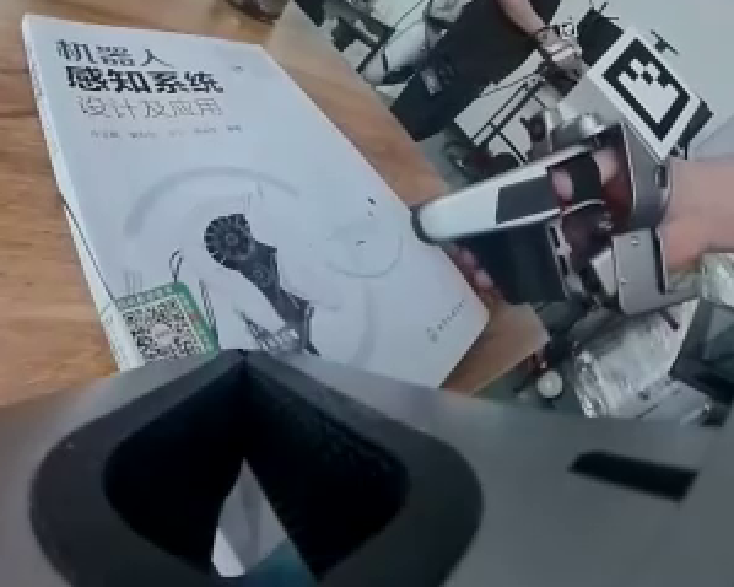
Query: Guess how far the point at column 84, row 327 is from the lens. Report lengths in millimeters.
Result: Depth: 95 millimeters.
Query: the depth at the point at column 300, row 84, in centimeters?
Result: 29.4 centimeters.
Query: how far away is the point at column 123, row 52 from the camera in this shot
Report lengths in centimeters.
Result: Its depth is about 14.6 centimeters.
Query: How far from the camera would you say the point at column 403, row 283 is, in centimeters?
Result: Somewhere near 20.7 centimeters.
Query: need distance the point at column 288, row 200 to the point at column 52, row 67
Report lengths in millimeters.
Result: Straight line: 139 millimeters.
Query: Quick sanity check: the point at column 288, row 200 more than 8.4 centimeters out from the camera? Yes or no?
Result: Yes.
